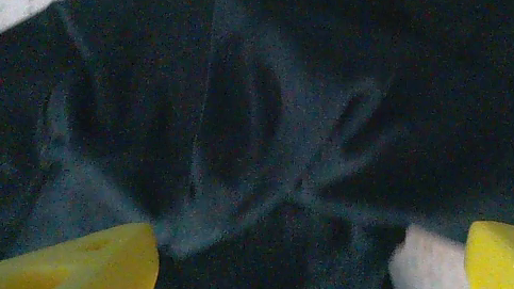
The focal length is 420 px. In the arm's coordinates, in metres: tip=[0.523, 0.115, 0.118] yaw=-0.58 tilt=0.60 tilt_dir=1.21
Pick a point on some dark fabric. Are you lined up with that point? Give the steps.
Dark fabric: at (284, 110)
Where the gripper would land, going straight down: (337, 200)
Offset right in the picture ≈ -0.018 m
Offset up in the picture ≈ 0.035 m
Picture right, in the arm's axes = (cos(yaw), sin(yaw)) = (cos(-0.58), sin(-0.58)) = (0.836, -0.548)
Picture up, in the arm's axes = (-sin(yaw), cos(yaw)) = (0.548, 0.836)
Move = offset right * picture right + offset up * picture up = -0.018 * (0.836, -0.548) + 0.035 * (0.548, 0.836) = (0.004, 0.039) m
Goal = tip + move = (0.523, 0.115) + (0.004, 0.039) = (0.527, 0.154) m
Length of the move = sqrt(0.004^2 + 0.039^2) = 0.039 m
Lined up (within 0.02 m)? 0.039 >= 0.02, so no
